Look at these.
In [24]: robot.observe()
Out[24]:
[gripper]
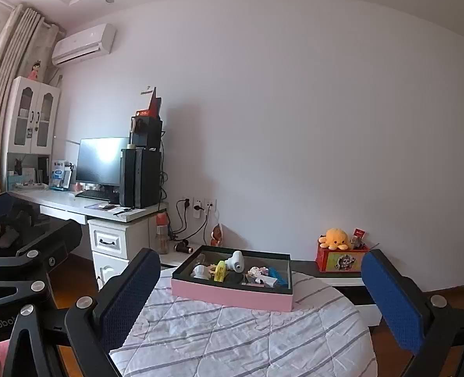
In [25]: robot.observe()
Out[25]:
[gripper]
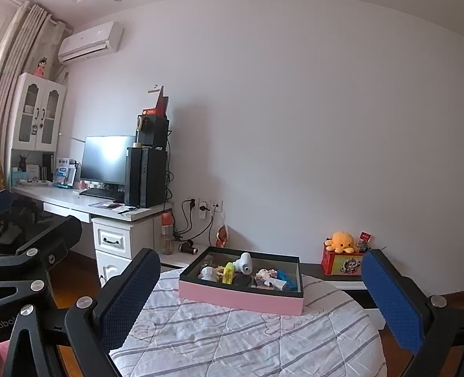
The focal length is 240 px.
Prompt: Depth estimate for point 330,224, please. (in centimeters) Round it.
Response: Approximately 152 cm

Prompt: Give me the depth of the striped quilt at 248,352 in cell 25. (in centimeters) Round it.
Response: Approximately 33 cm

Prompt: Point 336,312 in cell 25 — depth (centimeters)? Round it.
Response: Approximately 45 cm

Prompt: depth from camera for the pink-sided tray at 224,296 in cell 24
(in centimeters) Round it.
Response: Approximately 50 cm

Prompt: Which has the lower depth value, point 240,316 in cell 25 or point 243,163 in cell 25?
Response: Point 240,316 in cell 25

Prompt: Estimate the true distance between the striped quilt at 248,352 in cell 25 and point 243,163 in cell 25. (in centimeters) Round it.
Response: Approximately 135 cm

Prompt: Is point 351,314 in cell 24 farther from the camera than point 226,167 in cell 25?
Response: No

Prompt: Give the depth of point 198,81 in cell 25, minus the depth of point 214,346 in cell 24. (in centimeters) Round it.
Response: 130 cm

